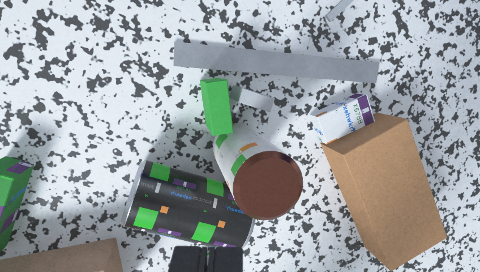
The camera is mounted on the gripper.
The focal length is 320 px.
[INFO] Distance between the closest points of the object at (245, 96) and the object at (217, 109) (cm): 0.9 centimetres
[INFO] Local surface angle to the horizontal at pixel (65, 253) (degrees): 90°
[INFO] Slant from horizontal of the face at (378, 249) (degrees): 90°
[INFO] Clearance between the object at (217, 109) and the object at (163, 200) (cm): 4.8 centimetres
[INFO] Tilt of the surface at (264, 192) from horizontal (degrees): 0°
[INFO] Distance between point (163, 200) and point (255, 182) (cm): 10.4 centimetres
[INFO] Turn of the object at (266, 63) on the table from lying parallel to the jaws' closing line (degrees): 3°
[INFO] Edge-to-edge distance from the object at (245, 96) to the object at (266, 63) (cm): 1.5 centimetres
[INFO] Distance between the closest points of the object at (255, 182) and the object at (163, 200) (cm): 0.9 centimetres
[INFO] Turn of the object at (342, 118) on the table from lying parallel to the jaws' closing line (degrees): 24°
